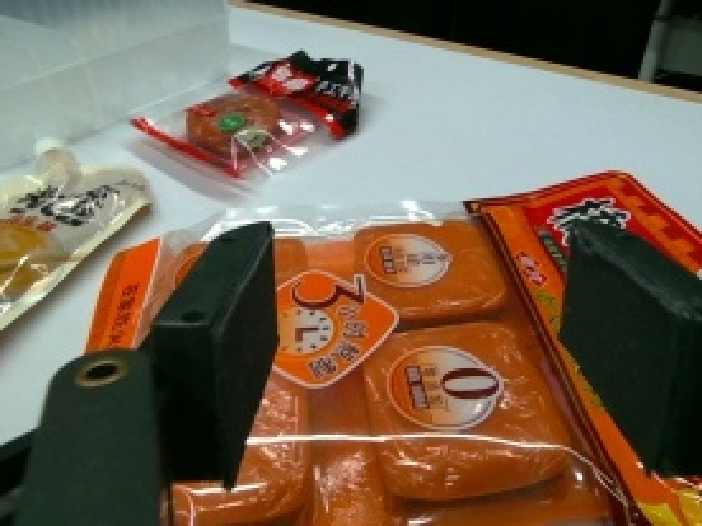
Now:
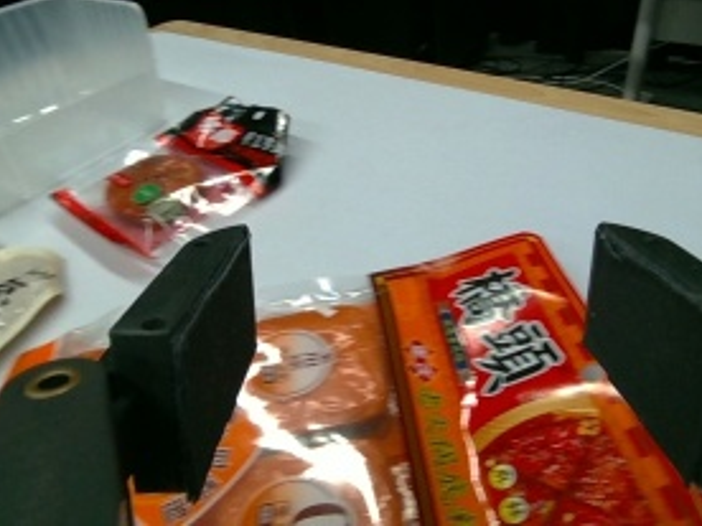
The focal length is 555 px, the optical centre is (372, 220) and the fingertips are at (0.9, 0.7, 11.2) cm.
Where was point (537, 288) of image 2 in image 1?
[636, 212]
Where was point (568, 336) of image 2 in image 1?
[676, 248]
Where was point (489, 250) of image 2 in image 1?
[581, 184]
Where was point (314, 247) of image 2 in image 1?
[403, 177]
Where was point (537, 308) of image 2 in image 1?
[640, 227]
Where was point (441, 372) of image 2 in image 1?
[550, 279]
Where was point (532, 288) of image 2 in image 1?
[631, 212]
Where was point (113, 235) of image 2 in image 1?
[201, 156]
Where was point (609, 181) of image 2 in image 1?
[676, 143]
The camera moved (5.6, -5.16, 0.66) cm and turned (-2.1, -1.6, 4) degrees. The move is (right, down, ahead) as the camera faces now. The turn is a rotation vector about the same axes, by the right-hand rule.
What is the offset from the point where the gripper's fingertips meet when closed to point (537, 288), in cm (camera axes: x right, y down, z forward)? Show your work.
Match in image 1: (636, 212)
Lens distortion: small
Without the rotation = (636, 212) rotated by (2.1, 1.6, -4) degrees = (654, 172)
Disparity in x = 654 − 537 = 117 px
Pixels from centre = 654 − 372 = 282 px
Depth = (focal length × move right − pixels from centre × move ahead) ÷ disparity = (555 × 5.6 − 282 × 0.66) ÷ 117 = (3108 − 186.12) ÷ 117 = 2921.88 ÷ 117 = 25.0 cm
Right of the camera = (x − centre x) × depth ÷ focal length = (537 − 372) × 25.0 ÷ 555 = 7.4 cm
Down from the camera = (y − centre y) × depth ÷ focal length = (288 − 220) × 25.0 ÷ 555 = 3.1 cm
From the fingertips = (right, down, depth) − fingertips = (7.4, 3.1, 25.0) − (0.9, 0.7, 11.2) = (6.5, 2.4, 13.8) cm
Between the fingers? no
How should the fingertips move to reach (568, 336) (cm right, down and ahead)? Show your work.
Match in image 1: (676, 248)
Lens distortion: small
Without the rotation = (676, 248) rotated by (2.1, 1.6, -4) degrees = (697, 206)
Disparity in y = 206 − 336 = -130 px
Pixels from centre = 206 − 220 = -14 px
Depth = (focal length × move down − pixels from centre × move ahead) ÷ disparity = (555 × (-5.16) − (-14) × 0.66) ÷ (-130) = (-2863.8 − (-9.24)) ÷ (-130) = -2854.56 ÷ (-130) = 22.0 cm
Right of the camera = (x − centre x) × depth ÷ focal length = (568 − 372) × 22.0 ÷ 555 = 7.8 cm
Down from the camera = (y − centre y) × depth ÷ focal length = (336 − 220) × 22.0 ÷ 555 = 4.6 cm
From the fingertips = (right, down, depth) − fingertips = (7.8, 4.6, 22.0) − (0.9, 0.7, 11.2) = (6.9, 3.9, 10.8) cm
Between the fingers? no
